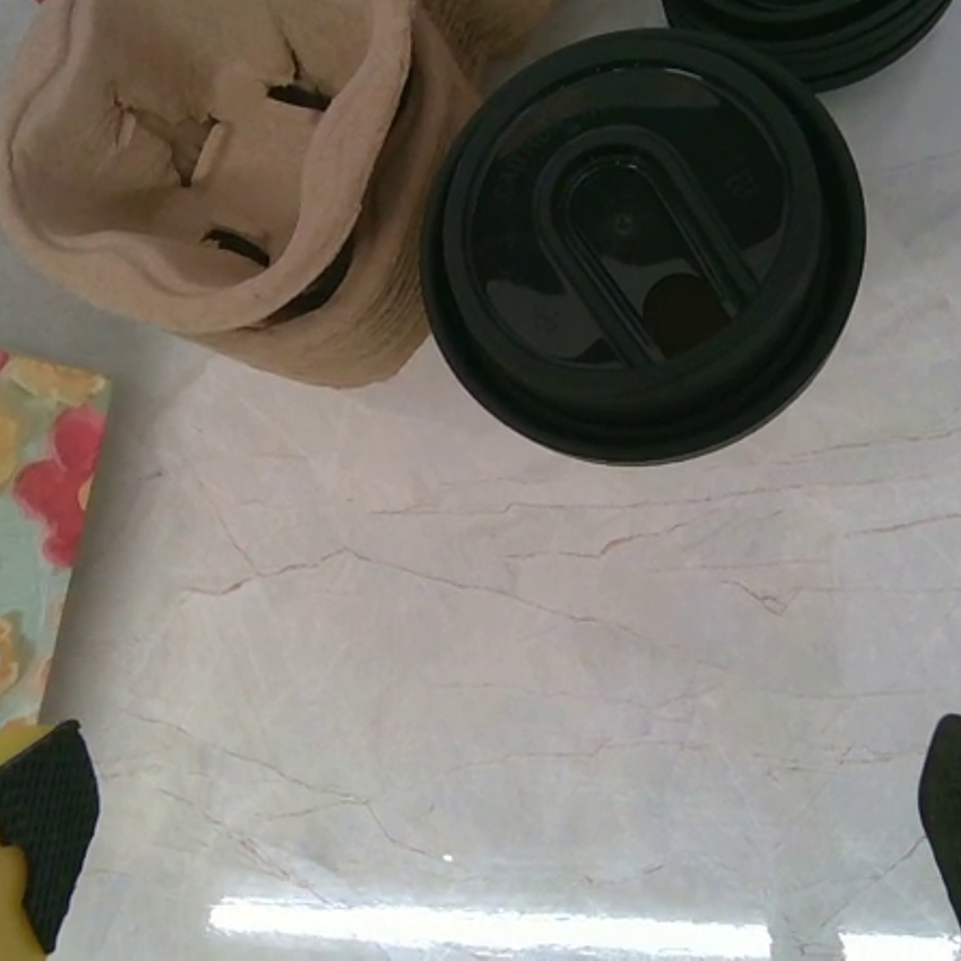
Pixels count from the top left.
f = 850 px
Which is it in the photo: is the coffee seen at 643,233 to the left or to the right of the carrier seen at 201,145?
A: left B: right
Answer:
B
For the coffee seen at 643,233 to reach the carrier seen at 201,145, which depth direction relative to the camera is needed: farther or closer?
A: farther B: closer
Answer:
A
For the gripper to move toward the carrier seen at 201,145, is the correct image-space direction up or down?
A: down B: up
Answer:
B
